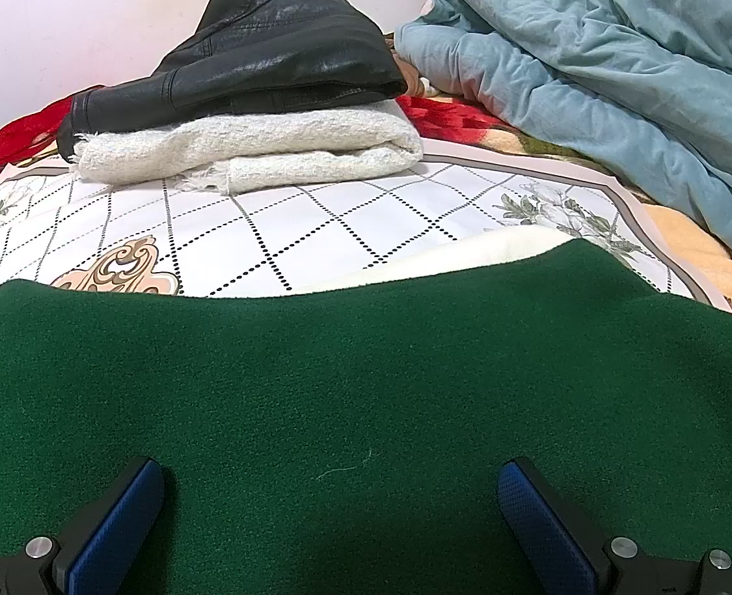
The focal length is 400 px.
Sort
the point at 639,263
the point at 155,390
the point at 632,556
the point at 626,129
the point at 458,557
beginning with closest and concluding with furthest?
1. the point at 632,556
2. the point at 458,557
3. the point at 155,390
4. the point at 639,263
5. the point at 626,129

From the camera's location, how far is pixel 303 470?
0.107m

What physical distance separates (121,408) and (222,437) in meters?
0.043

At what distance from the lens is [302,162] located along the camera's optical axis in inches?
13.96

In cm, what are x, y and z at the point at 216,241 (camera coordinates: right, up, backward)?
(-10.6, 4.2, -27.2)

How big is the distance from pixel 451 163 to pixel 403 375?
1.148 ft

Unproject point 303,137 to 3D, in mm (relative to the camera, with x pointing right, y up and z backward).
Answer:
(-58, 158, -367)

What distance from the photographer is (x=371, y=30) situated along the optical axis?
477mm

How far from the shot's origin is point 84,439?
0.105m

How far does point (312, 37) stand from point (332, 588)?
0.576 m

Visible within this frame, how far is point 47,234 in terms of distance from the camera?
0.295 m

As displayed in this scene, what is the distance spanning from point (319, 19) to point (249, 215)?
0.423m

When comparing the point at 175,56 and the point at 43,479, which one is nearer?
the point at 43,479

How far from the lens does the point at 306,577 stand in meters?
0.081

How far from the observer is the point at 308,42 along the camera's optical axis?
0.450 meters

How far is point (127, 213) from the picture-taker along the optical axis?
1.027ft

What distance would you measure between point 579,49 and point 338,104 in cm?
47.4

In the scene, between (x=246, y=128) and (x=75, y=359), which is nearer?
(x=75, y=359)

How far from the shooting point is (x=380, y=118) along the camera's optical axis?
381 millimetres

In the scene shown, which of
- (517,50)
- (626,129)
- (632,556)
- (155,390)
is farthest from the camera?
(517,50)

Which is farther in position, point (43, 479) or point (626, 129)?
point (626, 129)

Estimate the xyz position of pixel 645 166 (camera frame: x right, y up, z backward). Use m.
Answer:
(0.402, 0.203, -0.451)

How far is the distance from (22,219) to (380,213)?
410mm
